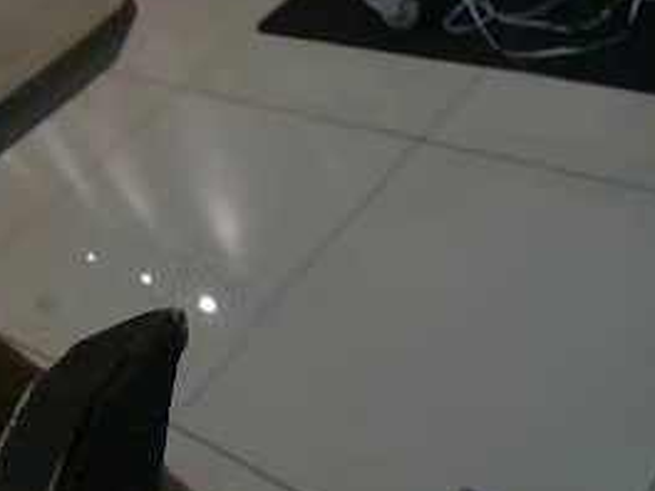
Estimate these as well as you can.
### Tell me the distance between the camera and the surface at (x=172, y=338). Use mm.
roughly 111 mm

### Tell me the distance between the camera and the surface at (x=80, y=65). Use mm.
roughly 385 mm

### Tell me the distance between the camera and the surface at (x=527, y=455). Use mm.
roughly 1015 mm

